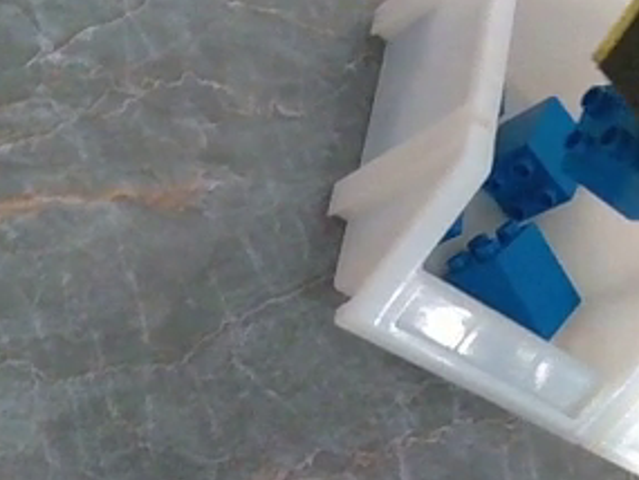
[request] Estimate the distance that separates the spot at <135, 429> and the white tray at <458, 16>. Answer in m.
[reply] 0.181 metres.
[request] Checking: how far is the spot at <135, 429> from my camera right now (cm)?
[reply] 25.6 centimetres.
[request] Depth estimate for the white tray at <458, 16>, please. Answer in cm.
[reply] 32.0 centimetres.
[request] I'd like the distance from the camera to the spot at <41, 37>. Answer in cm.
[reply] 28.1 centimetres.
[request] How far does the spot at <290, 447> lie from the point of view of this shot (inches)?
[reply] 11.2 inches.
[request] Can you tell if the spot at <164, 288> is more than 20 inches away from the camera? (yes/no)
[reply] No.
